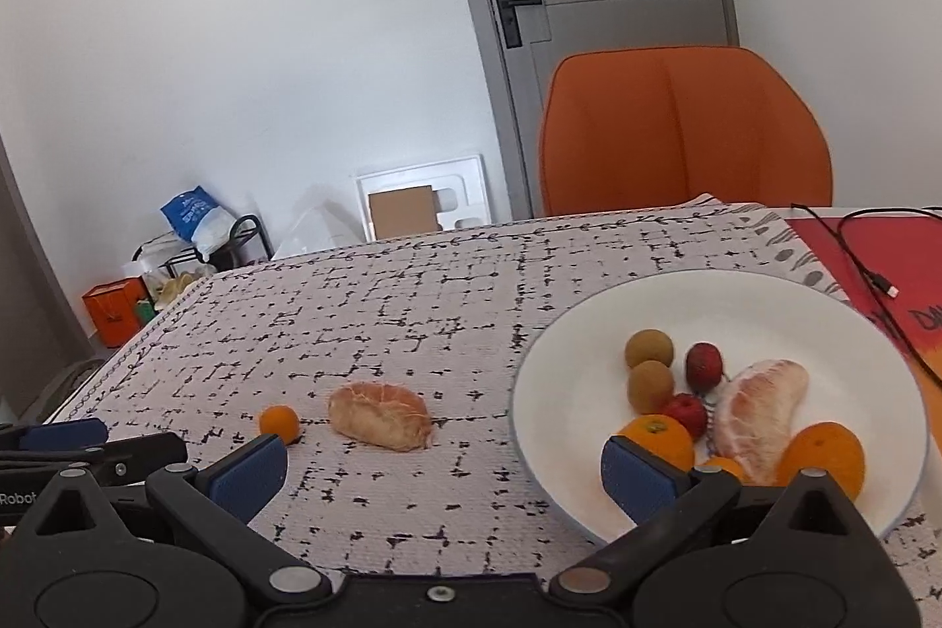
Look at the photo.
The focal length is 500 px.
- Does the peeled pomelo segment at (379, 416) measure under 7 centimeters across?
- yes
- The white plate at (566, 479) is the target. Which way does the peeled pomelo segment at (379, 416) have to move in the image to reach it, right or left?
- right
